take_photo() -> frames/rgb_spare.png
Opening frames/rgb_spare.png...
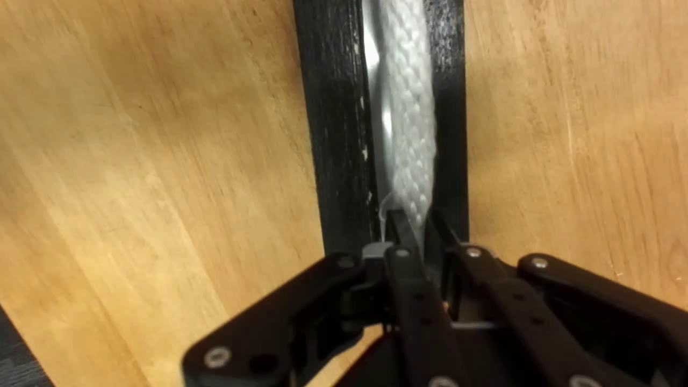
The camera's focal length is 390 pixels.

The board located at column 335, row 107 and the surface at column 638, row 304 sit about 4.8 inches from each other.
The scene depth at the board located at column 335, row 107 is 6.6 inches.
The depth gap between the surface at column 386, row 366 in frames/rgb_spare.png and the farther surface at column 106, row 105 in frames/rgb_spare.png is 5.7 inches.
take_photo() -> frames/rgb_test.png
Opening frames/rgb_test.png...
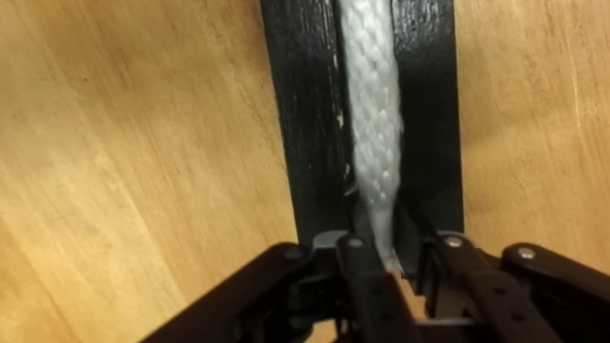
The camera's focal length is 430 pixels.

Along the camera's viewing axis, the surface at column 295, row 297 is 4.6 inches out.
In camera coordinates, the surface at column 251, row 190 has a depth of 9.2 inches.
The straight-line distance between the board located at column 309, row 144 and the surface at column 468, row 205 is 4.2 inches.
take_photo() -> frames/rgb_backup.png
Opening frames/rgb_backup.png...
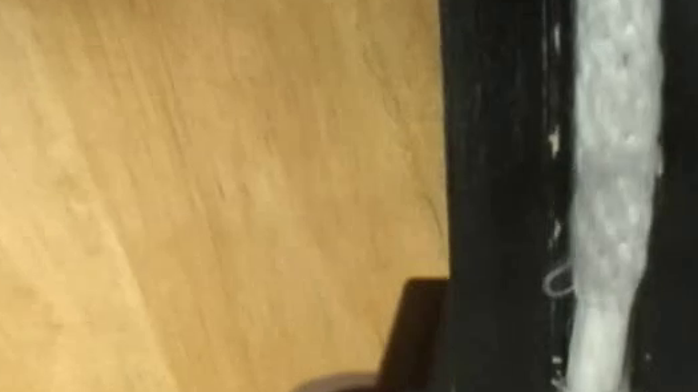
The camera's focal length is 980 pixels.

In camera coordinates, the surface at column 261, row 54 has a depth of 10.5 inches.
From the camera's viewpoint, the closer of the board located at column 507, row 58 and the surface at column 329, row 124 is the board located at column 507, row 58.
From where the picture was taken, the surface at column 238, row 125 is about 10.8 inches away.
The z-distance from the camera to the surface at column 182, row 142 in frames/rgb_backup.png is 10.9 inches.
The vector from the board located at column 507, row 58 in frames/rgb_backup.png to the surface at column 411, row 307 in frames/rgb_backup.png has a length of 2.9 inches.
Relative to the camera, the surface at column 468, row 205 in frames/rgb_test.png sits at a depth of 8.9 inches.
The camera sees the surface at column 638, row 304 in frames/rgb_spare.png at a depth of 4.0 inches.
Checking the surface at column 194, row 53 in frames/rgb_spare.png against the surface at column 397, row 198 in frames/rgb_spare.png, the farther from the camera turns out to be the surface at column 194, row 53 in frames/rgb_spare.png.
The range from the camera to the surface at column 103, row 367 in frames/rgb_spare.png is 10.8 inches.
